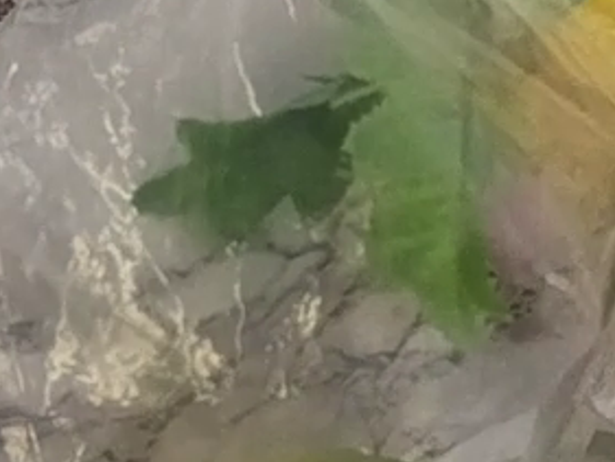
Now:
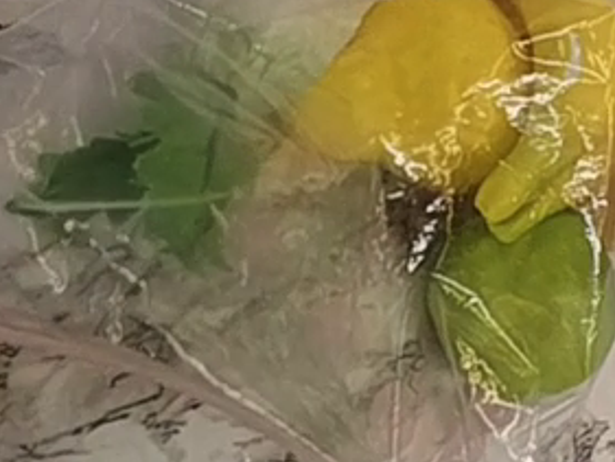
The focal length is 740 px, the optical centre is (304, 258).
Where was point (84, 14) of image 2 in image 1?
out of view
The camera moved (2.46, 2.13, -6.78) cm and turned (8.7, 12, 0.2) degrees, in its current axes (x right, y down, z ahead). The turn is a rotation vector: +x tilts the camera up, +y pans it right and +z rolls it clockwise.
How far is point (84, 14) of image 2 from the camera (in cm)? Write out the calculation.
Same point in image 1: out of view, so can't triangulate
Depth ≈ 20.4 cm
